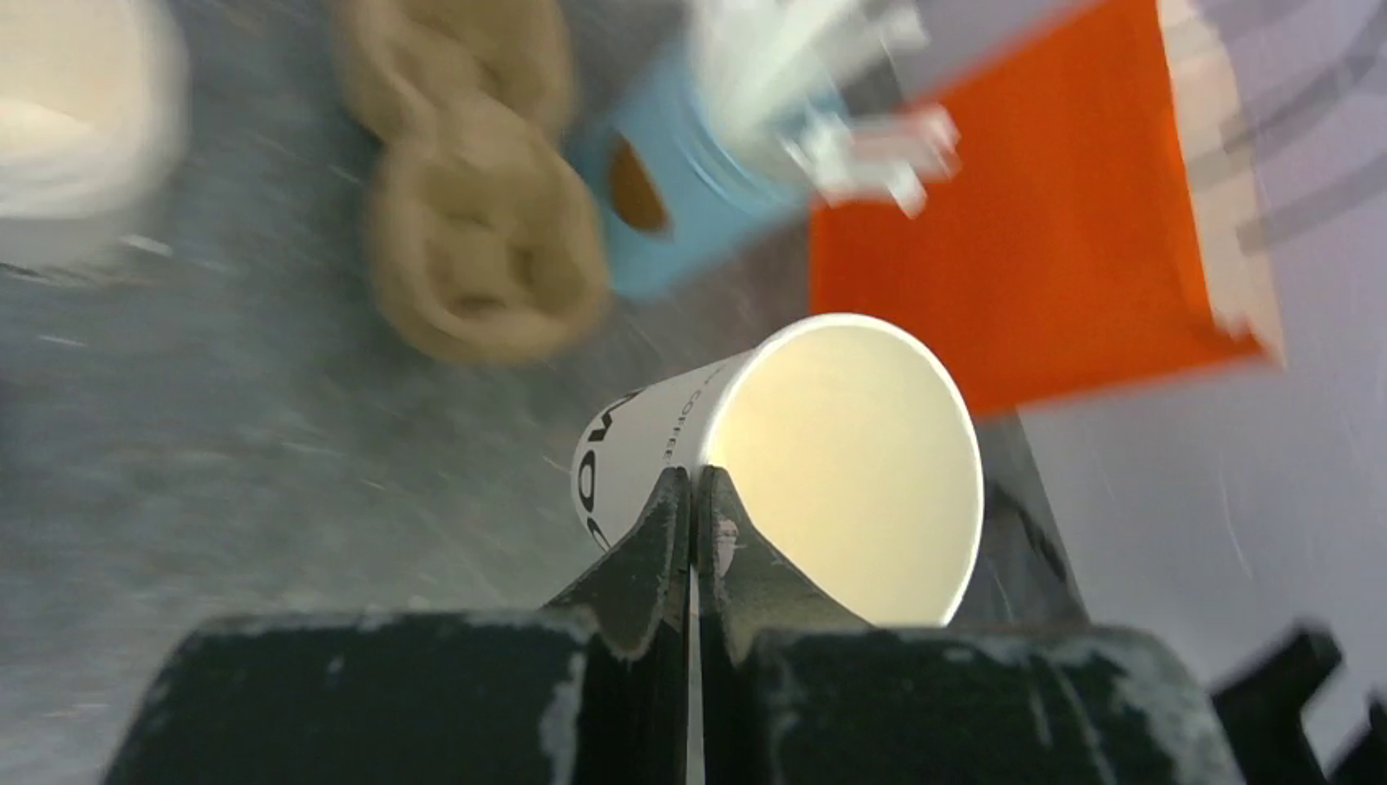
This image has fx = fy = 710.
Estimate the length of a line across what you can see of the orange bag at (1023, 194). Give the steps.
Physical size ≈ 22.2 cm
Edge pixels: (996, 63), (1064, 393)
Size in pixels = √((1064 − 996)² + (393 − 63)²) = 337 px
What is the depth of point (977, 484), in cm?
17.9
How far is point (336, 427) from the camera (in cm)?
35.3
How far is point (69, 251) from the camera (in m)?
0.265
